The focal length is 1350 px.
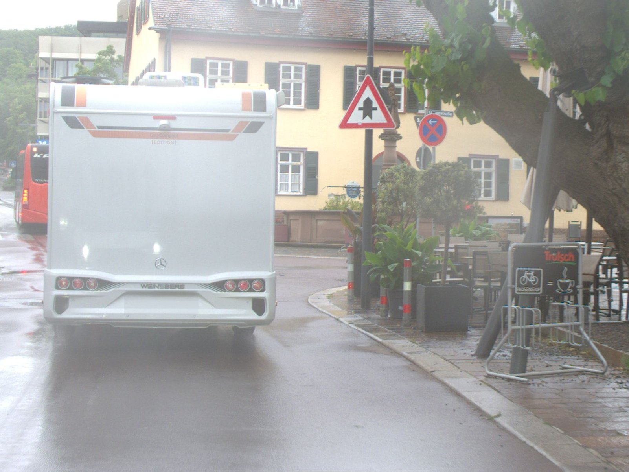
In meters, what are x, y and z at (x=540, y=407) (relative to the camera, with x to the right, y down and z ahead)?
(1.70, 1.28, 10.15)

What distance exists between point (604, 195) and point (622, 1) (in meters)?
1.84

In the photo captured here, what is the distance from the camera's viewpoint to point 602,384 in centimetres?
1137

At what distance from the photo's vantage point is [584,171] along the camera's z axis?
11.8 meters

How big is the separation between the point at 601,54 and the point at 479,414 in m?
3.05

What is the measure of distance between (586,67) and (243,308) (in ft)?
12.7

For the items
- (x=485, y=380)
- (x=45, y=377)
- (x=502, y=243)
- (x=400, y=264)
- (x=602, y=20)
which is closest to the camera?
(x=602, y=20)

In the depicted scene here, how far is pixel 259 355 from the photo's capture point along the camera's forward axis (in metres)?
12.8

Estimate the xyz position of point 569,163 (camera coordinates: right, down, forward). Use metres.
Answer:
(2.25, -0.63, 11.89)

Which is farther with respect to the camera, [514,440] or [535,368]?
[535,368]

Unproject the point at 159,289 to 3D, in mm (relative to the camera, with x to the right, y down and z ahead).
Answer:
(-1456, 498, 12650)

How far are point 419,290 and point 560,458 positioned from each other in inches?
298

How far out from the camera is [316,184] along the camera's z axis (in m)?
48.2

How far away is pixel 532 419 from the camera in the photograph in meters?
9.61

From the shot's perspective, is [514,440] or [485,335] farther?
[485,335]

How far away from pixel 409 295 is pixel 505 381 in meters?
5.38

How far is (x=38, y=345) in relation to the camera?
41.1 ft

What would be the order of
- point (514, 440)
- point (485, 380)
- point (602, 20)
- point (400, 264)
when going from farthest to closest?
point (400, 264) → point (485, 380) → point (602, 20) → point (514, 440)

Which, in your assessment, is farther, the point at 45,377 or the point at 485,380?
the point at 45,377

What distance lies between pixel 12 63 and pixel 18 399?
26.8m

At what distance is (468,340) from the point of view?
14.4 metres

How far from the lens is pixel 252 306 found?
42.1ft

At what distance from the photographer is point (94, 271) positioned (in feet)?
41.5
